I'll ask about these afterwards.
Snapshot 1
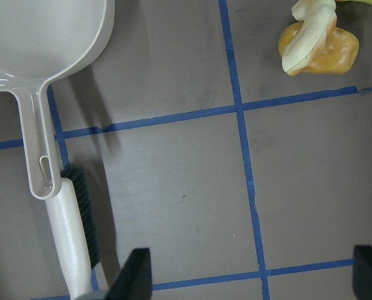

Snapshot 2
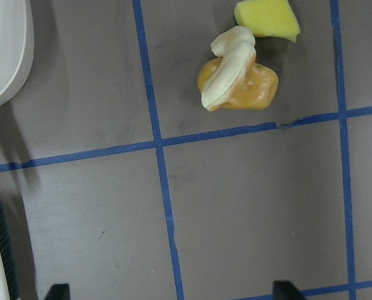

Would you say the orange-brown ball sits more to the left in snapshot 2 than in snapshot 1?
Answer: yes
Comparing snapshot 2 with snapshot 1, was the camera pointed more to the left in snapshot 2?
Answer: no
